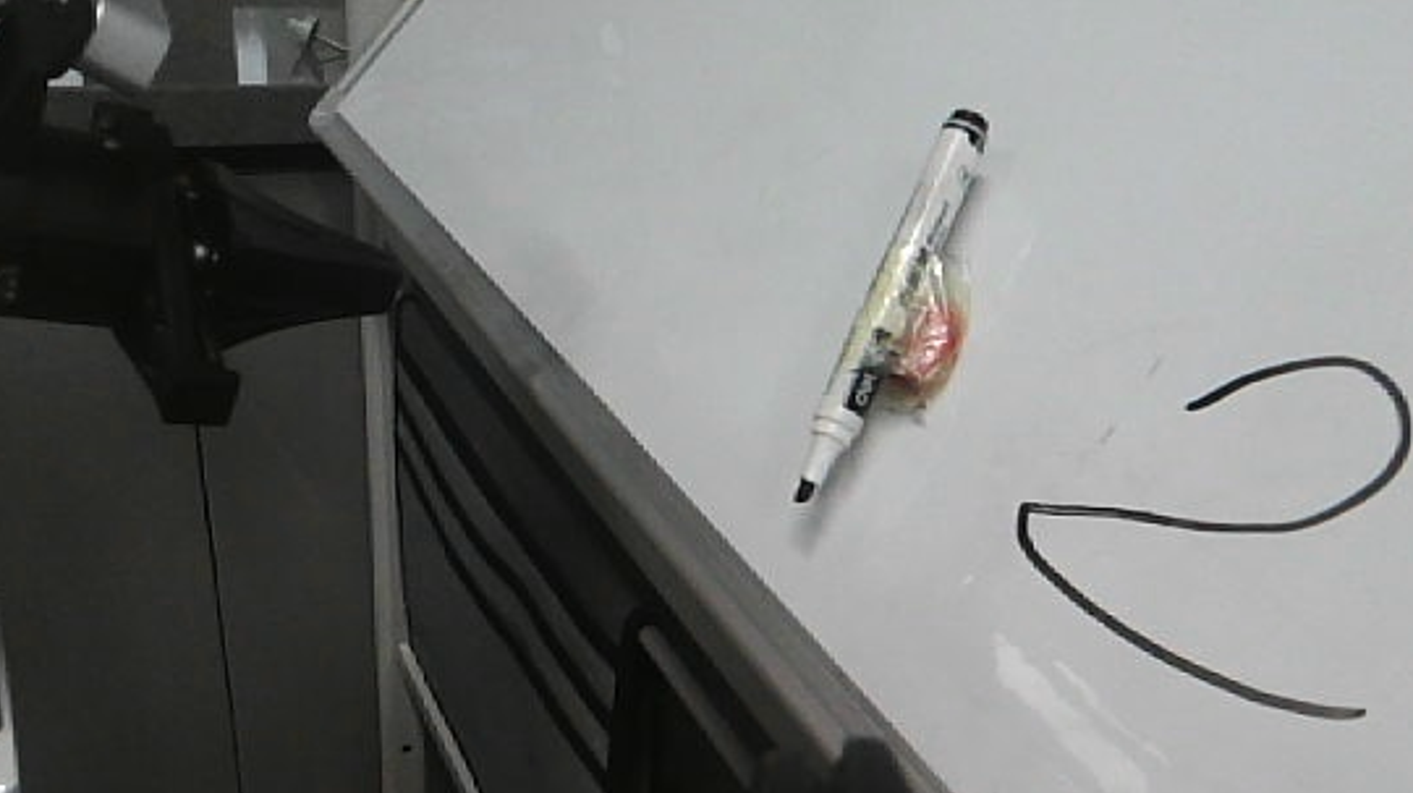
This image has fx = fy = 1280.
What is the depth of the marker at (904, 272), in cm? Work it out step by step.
True size: about 13.6 cm
Opposite edges: (802, 501), (976, 114)
Apparent size = sqrt((976 - 802)^2 + (501 - 114)^2) = 424 px
Distance from the camera = focal length * true size / apparent size = 1280 * 13.6 / 424 = 41.1 cm
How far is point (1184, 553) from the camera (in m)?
0.317
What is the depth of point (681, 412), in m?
0.469
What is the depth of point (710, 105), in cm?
55.3
